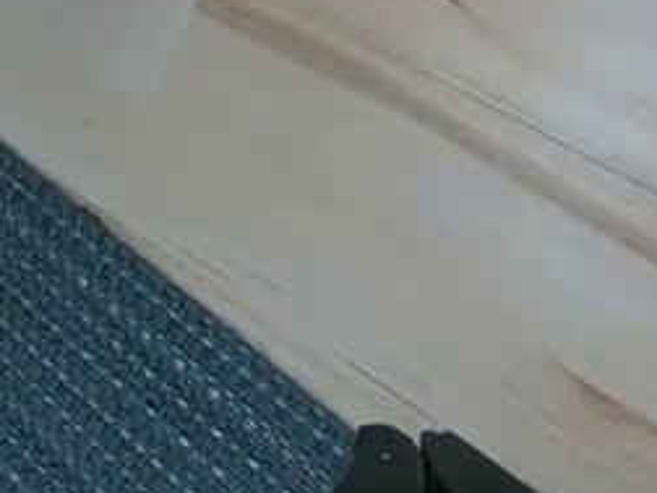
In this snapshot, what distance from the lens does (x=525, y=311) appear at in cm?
15.5

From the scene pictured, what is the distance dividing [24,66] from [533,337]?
134 mm

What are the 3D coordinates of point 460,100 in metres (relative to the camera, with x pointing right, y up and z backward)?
(0.025, 0.028, -0.164)

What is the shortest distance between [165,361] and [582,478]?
89 millimetres

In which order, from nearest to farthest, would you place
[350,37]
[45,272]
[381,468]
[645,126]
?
[381,468] < [645,126] < [350,37] < [45,272]

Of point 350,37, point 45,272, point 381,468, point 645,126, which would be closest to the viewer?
point 381,468

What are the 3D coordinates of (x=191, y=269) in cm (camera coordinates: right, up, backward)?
(-2.9, -0.5, -18.2)

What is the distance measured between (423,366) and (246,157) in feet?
0.189

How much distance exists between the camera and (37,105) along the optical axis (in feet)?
0.662

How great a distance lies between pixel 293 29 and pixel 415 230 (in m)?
0.050

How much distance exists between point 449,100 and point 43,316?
0.341ft

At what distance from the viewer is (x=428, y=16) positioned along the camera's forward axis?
0.551 feet

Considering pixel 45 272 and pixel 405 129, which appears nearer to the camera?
pixel 405 129

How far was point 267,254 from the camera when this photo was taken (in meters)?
0.176

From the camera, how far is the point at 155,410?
7.15 inches

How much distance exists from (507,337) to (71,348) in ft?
0.322

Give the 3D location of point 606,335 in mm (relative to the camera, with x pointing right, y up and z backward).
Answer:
(50, -16, -150)

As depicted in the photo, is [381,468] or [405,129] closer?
[381,468]

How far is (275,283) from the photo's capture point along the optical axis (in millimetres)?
175

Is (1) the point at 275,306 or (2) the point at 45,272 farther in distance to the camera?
(2) the point at 45,272

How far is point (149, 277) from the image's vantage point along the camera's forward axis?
0.186m

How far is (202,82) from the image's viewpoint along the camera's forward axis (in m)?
0.186

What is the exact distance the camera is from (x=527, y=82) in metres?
0.160
